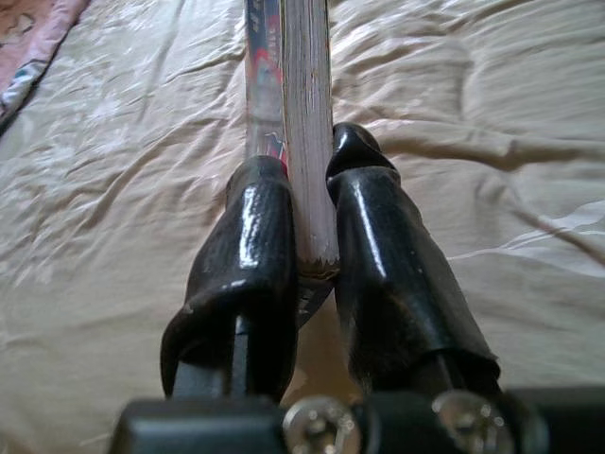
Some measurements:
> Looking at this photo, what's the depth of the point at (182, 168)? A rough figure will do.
Its depth is about 44 cm.
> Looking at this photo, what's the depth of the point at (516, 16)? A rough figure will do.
Its depth is about 37 cm.
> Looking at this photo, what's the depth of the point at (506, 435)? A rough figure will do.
Its depth is about 5 cm.
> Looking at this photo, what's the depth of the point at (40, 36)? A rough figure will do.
Its depth is about 86 cm.
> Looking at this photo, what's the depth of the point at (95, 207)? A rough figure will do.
Its depth is about 48 cm.
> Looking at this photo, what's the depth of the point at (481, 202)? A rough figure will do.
Its depth is about 28 cm.
